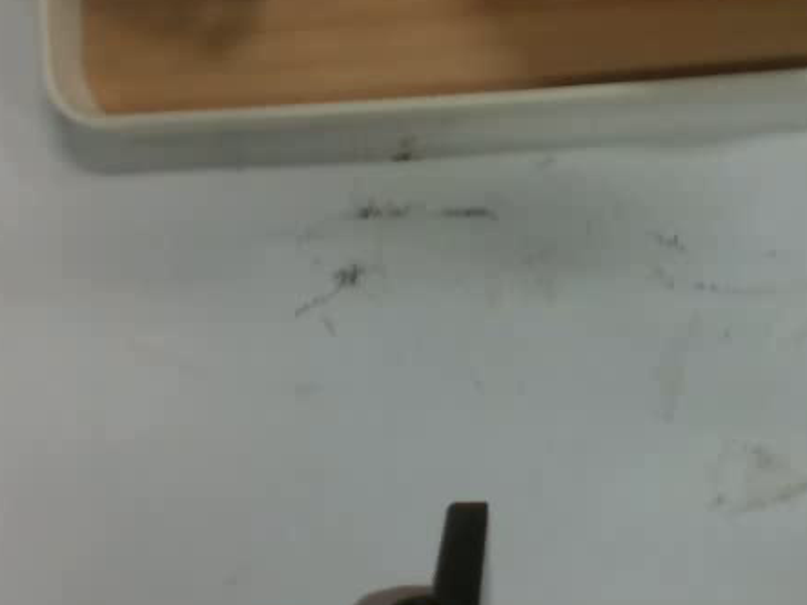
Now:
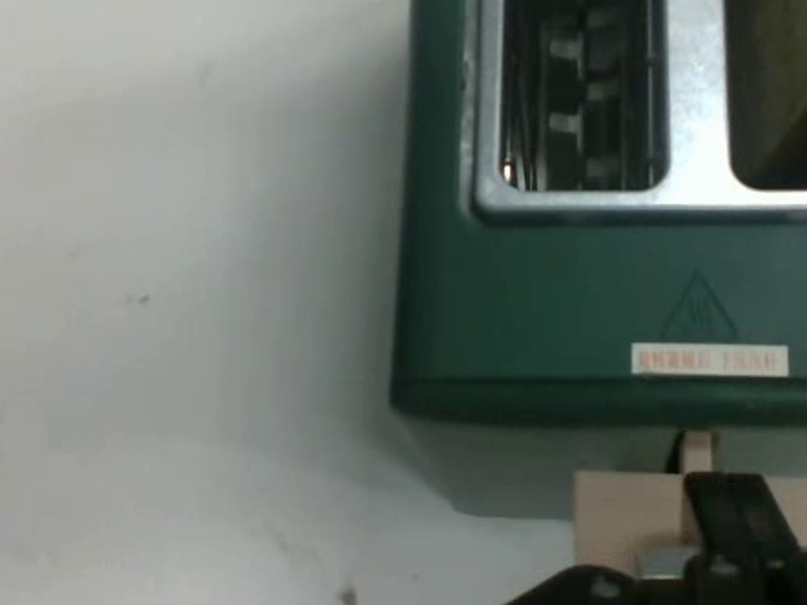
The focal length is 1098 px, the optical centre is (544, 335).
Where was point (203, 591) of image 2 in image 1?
out of view
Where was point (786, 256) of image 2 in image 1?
out of view
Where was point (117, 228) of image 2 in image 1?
out of view
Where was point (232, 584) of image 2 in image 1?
out of view
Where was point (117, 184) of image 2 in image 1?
out of view
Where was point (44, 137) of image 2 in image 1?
out of view
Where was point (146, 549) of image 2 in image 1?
out of view
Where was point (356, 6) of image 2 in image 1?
out of view
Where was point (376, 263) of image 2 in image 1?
out of view
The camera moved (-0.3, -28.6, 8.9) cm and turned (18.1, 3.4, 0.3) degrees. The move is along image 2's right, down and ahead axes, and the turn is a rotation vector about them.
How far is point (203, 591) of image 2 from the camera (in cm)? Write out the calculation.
In image 1: out of view, so can't triangulate
Estimated depth ~ 36.9 cm
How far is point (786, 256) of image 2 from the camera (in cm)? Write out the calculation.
In image 1: out of view, so can't triangulate
Estimated depth ~ 22.0 cm
